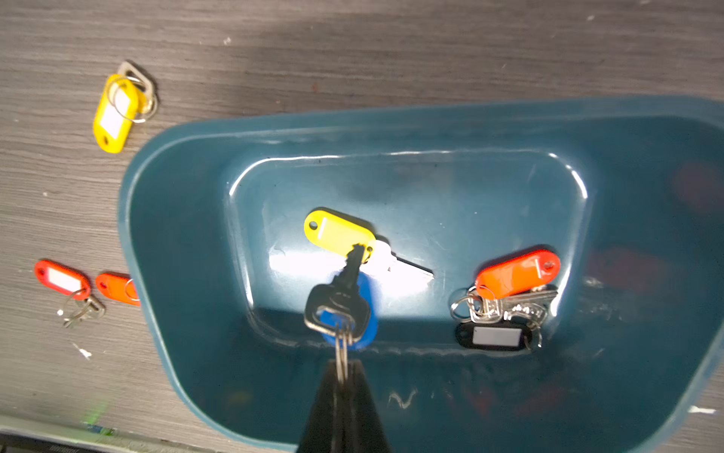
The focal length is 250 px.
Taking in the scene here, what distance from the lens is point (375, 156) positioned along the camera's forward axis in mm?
147

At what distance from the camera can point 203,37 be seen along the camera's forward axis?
0.464 feet

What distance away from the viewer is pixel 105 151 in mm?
172

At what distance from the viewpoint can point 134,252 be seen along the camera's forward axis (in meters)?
0.110

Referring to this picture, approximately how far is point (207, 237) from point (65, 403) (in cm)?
31.2

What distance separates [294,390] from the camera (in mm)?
166

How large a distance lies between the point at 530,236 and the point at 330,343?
15.0cm

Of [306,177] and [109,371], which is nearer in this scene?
[306,177]

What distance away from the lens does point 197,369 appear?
0.469ft

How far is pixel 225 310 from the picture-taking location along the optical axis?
0.168m

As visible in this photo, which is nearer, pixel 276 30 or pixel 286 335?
pixel 276 30

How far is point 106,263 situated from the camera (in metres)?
0.204

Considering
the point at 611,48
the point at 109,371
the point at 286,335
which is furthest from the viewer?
the point at 109,371

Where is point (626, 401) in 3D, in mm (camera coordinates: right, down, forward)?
(138, 81, 127)

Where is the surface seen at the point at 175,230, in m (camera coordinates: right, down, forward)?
(-0.091, 0.001, 0.131)

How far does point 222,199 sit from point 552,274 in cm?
20.8

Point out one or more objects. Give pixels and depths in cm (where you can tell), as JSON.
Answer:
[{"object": "storage box", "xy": [164, 165], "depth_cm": 10.8}, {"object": "blue-tagged key", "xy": [338, 309]}, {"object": "yellow-tagged key", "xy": [338, 233], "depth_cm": 15.8}]

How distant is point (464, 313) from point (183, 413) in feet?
0.946
